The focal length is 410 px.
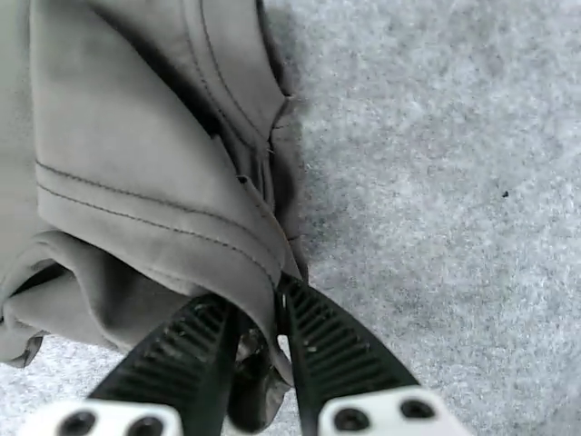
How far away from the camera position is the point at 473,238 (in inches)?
8.11

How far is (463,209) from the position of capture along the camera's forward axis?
20.1cm

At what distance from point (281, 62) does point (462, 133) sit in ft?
0.290

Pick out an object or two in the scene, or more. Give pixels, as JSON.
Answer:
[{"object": "dark shirt", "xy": [137, 181]}]

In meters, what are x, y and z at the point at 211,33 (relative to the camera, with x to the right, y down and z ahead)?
(-0.029, -0.076, 0.173)

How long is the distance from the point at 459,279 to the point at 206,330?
0.496 ft

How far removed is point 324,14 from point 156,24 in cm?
7.0

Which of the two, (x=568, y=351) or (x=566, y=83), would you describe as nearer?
(x=566, y=83)

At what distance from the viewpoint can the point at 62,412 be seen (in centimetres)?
8.1

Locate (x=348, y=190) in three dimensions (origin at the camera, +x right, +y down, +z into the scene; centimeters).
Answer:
(3.3, -1.2, 19.7)

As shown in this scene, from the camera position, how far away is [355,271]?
8.29 inches

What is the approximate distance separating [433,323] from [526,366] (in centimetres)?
6.2

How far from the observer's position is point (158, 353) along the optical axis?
103 millimetres

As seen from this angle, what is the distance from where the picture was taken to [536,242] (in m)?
0.207

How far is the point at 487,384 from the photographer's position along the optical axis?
0.232 m

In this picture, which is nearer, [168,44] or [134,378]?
[134,378]

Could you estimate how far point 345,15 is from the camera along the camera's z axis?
0.567ft

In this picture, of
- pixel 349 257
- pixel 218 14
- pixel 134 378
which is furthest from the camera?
pixel 349 257
